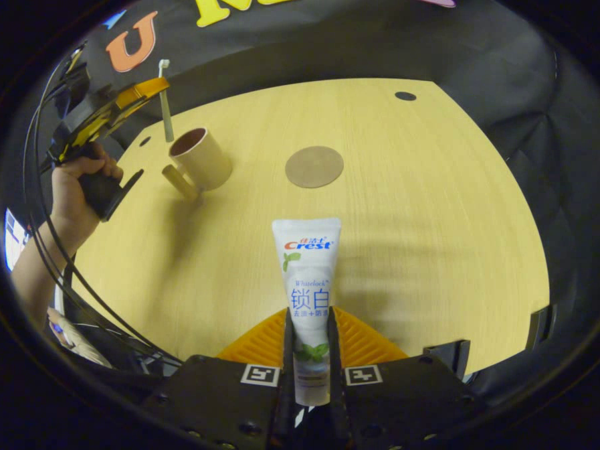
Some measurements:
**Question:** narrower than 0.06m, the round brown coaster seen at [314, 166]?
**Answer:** Nope

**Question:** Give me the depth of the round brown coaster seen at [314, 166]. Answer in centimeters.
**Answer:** 33.6cm

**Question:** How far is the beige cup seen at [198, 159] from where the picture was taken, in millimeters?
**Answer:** 300mm

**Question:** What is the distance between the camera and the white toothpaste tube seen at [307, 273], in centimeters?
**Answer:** 13.5cm

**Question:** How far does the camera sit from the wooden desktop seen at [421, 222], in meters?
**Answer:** 0.262m

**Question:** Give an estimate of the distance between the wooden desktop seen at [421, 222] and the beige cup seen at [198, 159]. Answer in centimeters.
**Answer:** 34.1cm

